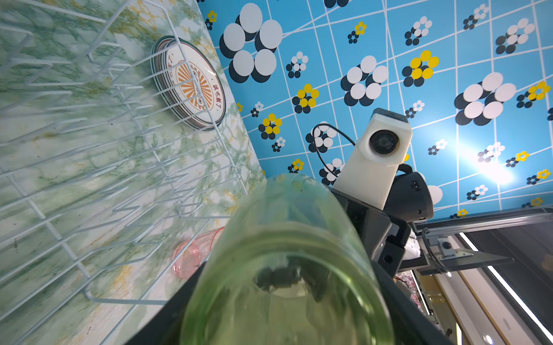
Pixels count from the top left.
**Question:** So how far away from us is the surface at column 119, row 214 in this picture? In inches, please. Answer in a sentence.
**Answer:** The camera's distance to the surface at column 119, row 214 comes out to 10.9 in.

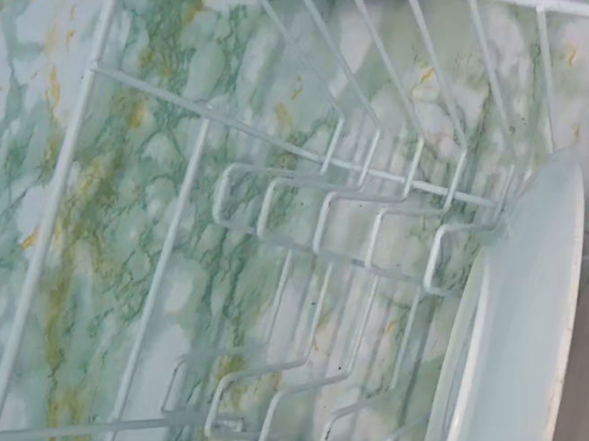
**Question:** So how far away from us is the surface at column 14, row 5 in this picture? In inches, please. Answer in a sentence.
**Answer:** The camera's distance to the surface at column 14, row 5 comes out to 20.3 in.

